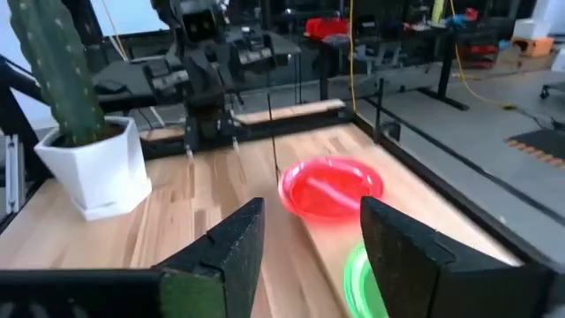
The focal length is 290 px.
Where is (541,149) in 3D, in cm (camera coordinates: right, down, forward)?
(189.3, -7.4, 213.2)

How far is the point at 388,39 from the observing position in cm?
223.1

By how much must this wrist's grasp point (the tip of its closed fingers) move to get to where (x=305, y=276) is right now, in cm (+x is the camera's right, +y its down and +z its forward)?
(1.1, 13.1, 26.0)

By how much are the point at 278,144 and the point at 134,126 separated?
304mm

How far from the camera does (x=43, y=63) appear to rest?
37.4 centimetres

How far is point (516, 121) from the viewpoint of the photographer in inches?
100.55

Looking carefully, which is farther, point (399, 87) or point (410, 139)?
point (399, 87)

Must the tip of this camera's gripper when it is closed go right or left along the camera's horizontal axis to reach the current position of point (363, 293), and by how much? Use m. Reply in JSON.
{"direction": "right", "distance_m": 0.065}

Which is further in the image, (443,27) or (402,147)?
(443,27)

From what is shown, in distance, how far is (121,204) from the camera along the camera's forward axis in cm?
48.8

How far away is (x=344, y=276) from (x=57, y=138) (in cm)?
49.5

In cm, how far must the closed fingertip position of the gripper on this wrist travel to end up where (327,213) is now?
29.4

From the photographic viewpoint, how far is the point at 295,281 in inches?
14.28

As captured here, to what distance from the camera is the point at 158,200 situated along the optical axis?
525 mm

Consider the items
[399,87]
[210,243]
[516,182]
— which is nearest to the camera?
[210,243]

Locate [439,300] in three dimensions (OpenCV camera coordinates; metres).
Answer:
(0.032, 0.030, 0.061)

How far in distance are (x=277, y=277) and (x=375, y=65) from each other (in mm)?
3348

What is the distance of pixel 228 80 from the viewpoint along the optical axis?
0.377 meters

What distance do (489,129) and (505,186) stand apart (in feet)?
2.875

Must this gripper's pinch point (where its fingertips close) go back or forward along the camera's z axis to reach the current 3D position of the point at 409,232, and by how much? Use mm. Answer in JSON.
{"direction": "back", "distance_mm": 34}

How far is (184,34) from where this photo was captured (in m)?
0.396

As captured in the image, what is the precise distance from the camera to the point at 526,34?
13.229 ft

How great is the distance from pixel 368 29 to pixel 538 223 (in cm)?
163.8

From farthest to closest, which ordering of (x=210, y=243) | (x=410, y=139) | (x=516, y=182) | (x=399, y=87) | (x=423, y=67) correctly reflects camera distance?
(x=423, y=67)
(x=399, y=87)
(x=410, y=139)
(x=516, y=182)
(x=210, y=243)

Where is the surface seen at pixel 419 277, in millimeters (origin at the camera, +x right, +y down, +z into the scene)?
(31, 28, 68)

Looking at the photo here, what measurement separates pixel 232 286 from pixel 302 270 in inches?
13.20
